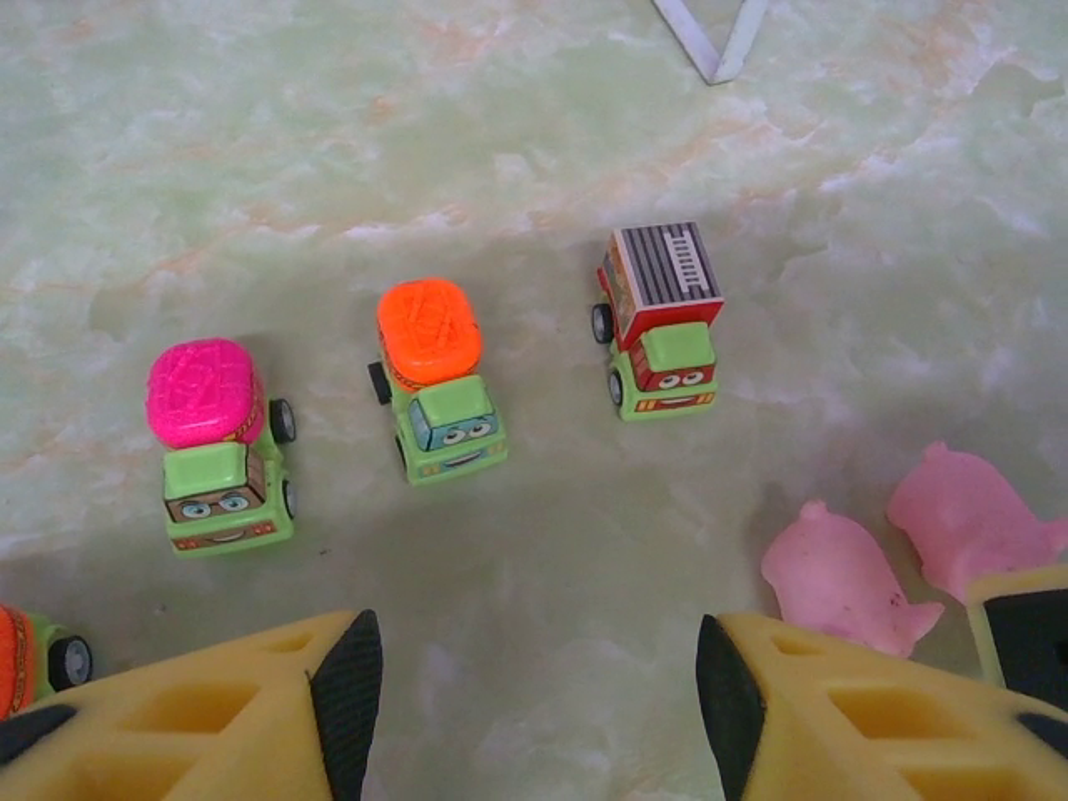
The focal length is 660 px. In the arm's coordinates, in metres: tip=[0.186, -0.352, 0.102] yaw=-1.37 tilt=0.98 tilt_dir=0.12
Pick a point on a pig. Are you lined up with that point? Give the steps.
Pig: pixel (828, 571)
Where the gripper would land if lowered vertically: (502, 659)
Error right in the image ≈ 0.080 m
Error up in the image ≈ 0.021 m
Image right, in the arm's axes = (cos(yaw), sin(yaw)) = (cos(-1.37), sin(-1.37)) = (0.199, -0.980)
Image up, in the arm's axes = (-sin(yaw), cos(yaw)) = (0.980, 0.199)
Move = error right × image right + error up × image up = 0.080 × (0.199, -0.980) + 0.021 × (0.980, 0.199) = (0.037, -0.074) m
Target = tip + move = (0.186, -0.352) + (0.037, -0.074) = (0.223, -0.426) m
Distance to move = √(0.037² + (-0.074)²) = 0.083 m
Lined up (within 0.02 m)? 0.083 ≥ 0.02, so no
